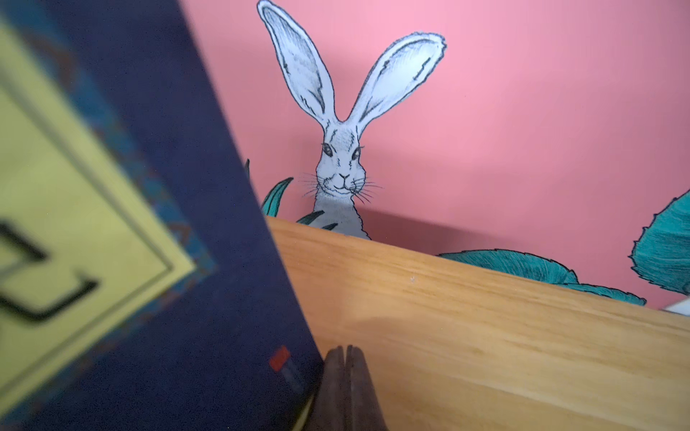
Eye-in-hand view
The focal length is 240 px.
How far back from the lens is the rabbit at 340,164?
30.2 cm
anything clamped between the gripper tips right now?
No, the tips look closed together with nothing visible between them.
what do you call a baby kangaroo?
A baby kangaroo is called a joey.
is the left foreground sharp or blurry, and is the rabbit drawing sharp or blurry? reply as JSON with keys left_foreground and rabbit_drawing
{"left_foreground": "blurry", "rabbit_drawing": "sharp"}
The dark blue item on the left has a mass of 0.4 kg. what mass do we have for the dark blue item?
0.4 kg
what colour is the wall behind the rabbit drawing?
The wall is pink.
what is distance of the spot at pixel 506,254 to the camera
33.9 cm
